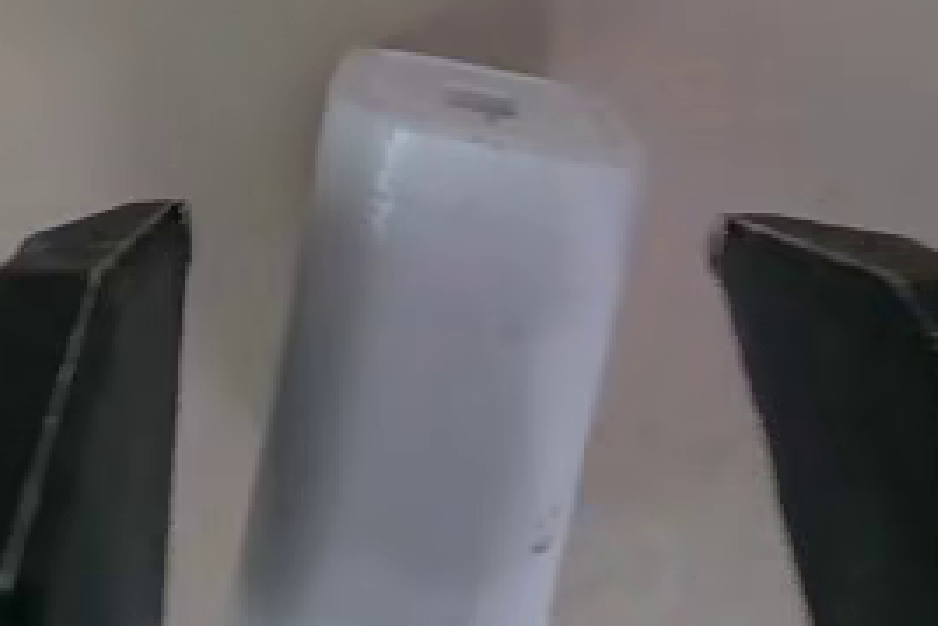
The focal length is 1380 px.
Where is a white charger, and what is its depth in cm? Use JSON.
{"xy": [432, 400], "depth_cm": 10.3}
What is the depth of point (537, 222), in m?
0.100
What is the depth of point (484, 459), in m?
0.103
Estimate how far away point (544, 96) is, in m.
0.114
